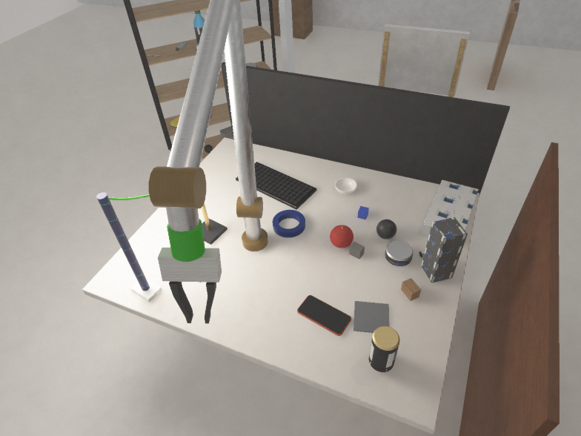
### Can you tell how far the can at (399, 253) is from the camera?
Around 1.3 meters.

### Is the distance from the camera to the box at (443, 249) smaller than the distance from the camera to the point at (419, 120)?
yes

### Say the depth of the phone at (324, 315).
That's 1.2 meters.

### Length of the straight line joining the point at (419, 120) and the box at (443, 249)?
Estimated: 0.6 meters.

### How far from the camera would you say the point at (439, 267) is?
The point at (439, 267) sits about 1.2 meters away.

